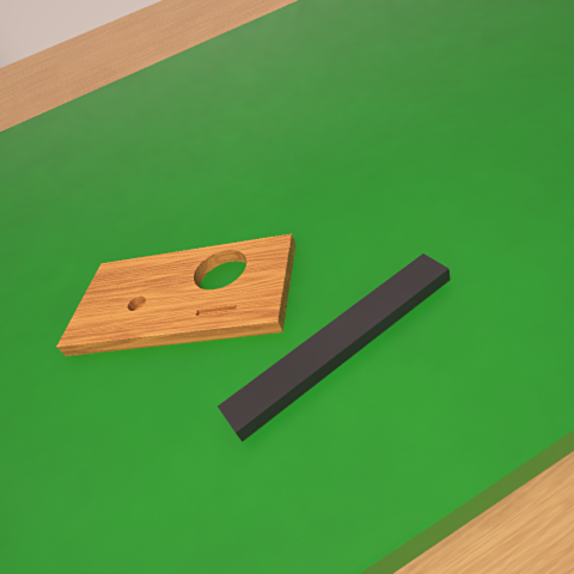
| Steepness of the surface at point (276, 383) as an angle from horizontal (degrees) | 0 |
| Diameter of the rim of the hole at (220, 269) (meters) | 0.042 |
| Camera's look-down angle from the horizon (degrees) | 42 |
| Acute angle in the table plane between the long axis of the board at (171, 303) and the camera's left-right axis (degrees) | 7 |
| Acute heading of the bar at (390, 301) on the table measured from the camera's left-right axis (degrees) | 33 |
